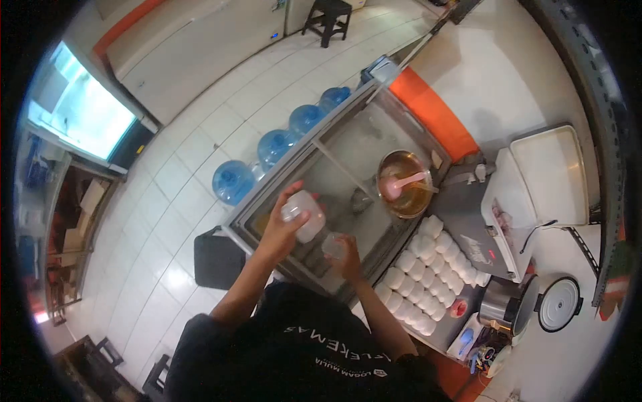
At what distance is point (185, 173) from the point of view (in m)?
1.332

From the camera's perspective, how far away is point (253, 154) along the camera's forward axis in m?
1.465

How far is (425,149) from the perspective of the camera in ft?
2.879

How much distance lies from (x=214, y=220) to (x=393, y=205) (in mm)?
1208

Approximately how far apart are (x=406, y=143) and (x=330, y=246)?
669 millimetres

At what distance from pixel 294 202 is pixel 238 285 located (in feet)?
0.651

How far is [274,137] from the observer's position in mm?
1079

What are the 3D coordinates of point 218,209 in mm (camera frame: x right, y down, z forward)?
(-779, 53, 1324)

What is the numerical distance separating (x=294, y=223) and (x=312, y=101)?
1601mm

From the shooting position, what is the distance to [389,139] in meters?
0.975

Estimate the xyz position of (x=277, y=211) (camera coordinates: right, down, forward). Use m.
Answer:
(-0.092, 0.017, 0.371)

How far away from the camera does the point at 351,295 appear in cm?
73.6

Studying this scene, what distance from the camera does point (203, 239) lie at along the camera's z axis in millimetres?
912

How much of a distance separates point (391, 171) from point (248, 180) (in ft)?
3.047

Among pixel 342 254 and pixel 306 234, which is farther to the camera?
pixel 342 254

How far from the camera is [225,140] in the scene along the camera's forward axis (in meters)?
1.430

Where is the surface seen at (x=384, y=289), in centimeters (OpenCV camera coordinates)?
(21.9, 33.4, 71.7)

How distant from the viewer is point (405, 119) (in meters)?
0.859

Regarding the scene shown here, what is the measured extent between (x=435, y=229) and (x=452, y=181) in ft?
0.697
